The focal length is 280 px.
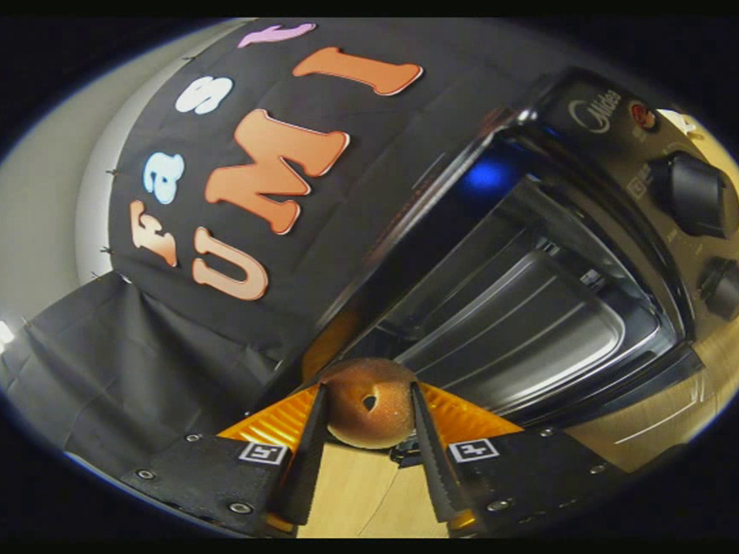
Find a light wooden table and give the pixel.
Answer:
(727, 345)

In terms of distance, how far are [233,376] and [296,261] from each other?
0.62 metres

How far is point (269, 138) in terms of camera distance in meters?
0.57

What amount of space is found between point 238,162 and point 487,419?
77.4 cm

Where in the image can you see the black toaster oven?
(617,227)

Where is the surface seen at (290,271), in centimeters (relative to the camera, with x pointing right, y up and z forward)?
(-22.6, 1.8, 77.7)

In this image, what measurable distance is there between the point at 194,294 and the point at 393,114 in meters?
0.93

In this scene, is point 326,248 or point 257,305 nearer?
point 326,248

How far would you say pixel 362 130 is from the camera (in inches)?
21.33

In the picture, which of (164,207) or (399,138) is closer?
(399,138)

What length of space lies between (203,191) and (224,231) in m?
0.15

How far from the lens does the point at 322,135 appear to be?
55.8 cm

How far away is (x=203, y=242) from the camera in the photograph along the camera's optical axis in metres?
0.77

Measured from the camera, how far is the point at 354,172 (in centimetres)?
59.9

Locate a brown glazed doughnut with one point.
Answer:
(369, 405)

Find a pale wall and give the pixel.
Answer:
[37, 210]

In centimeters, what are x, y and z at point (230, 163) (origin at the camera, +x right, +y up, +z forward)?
(-37.0, 35.3, 62.2)

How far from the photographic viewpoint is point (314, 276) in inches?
30.39

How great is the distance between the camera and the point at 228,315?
3.007ft

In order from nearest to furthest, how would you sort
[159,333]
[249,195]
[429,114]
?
[429,114]
[249,195]
[159,333]

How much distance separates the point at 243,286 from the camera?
834 mm
